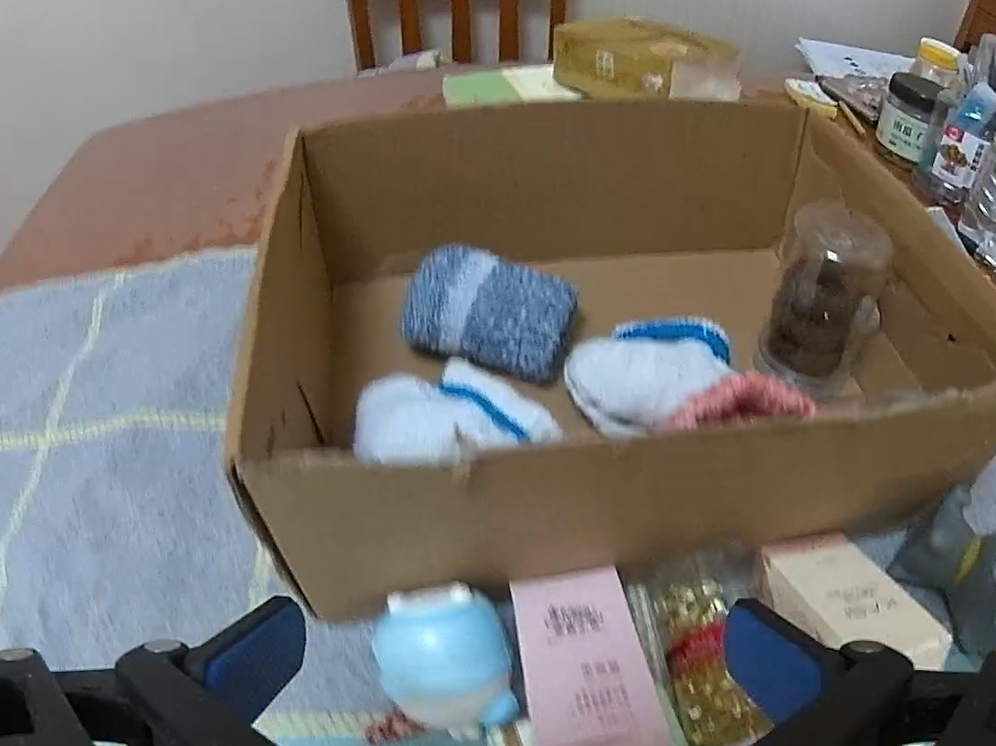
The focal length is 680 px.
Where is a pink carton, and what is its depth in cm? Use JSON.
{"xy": [588, 680], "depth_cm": 19.2}
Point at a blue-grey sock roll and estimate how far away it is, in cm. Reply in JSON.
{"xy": [492, 310], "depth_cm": 31.5}
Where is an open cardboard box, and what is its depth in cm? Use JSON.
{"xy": [615, 488], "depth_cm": 19.2}
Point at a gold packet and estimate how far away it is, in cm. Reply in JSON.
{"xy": [702, 671], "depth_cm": 20.8}
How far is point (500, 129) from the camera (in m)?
0.32
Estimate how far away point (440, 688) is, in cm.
20.4
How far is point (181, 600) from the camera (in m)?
0.26
